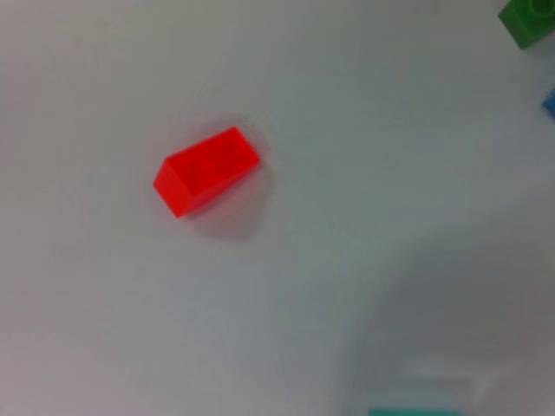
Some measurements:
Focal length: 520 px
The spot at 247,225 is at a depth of 19 cm.
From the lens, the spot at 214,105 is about 20 cm away.
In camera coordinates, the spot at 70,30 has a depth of 20 cm.
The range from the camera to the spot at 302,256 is 19 cm.
